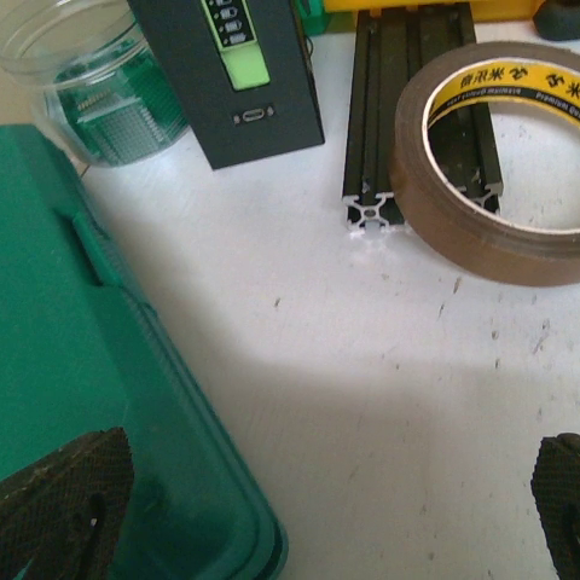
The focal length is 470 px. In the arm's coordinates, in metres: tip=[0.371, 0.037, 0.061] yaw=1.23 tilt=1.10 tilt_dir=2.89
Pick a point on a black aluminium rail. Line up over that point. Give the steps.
Black aluminium rail: at (378, 121)
Spot straight below the gripper: (372, 518)
Gap right in the image ~ 0.015 m
Gap up in the image ~ 0.147 m
Image right, in the arm's axes = (cos(yaw), sin(yaw)) = (cos(1.23), sin(1.23)) = (0.334, 0.942)
Image up, in the arm's axes = (-sin(yaw), cos(yaw)) = (-0.942, 0.334)
Move = gap right * image right + gap up * image up = 0.015 * (0.334, 0.942) + 0.147 * (-0.942, 0.334) = (-0.133, 0.063) m
Target = tip + move = (0.371, 0.037) + (-0.133, 0.063) = (0.238, 0.100) m
Length of the move = sqrt((-0.133)**2 + 0.063**2) = 0.147 m
Lined up to begin with (within 0.02 m)? 0.147 >= 0.02, so no
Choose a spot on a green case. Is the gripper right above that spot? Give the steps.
Green case: at (24, 351)
Spot straight below the gripper: (372, 518)
Gap right in the image ~ -0.096 m
Gap up in the image ~ 0.040 m
Image right, in the arm's axes = (cos(yaw), sin(yaw)) = (cos(1.23), sin(1.23)) = (0.334, 0.942)
Image up, in the arm's axes = (-sin(yaw), cos(yaw)) = (-0.942, 0.334)
Move = gap right * image right + gap up * image up = -0.096 * (0.334, 0.942) + 0.040 * (-0.942, 0.334) = (-0.070, -0.077) m
Target = tip + move = (0.371, 0.037) + (-0.070, -0.077) = (0.301, -0.040) m
Length of the move = sqrt((-0.070)**2 + (-0.077)**2) = 0.104 m
Lined up (within 0.02 m)? 0.104 >= 0.02, so no
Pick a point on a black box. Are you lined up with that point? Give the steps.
Black box: at (230, 73)
Spot straight below the gripper: (372, 518)
Gap right in the image ~ -0.044 m
Gap up in the image ~ 0.159 m
Image right, in the arm's axes = (cos(yaw), sin(yaw)) = (cos(1.23), sin(1.23)) = (0.334, 0.942)
Image up, in the arm's axes = (-sin(yaw), cos(yaw)) = (-0.942, 0.334)
Move = gap right * image right + gap up * image up = -0.044 * (0.334, 0.942) + 0.159 * (-0.942, 0.334) = (-0.164, 0.012) m
Target = tip + move = (0.371, 0.037) + (-0.164, 0.012) = (0.207, 0.049) m
Length of the move = sqrt((-0.164)**2 + 0.012**2) = 0.164 m
Lined up (within 0.02 m)? 0.164 >= 0.02, so no
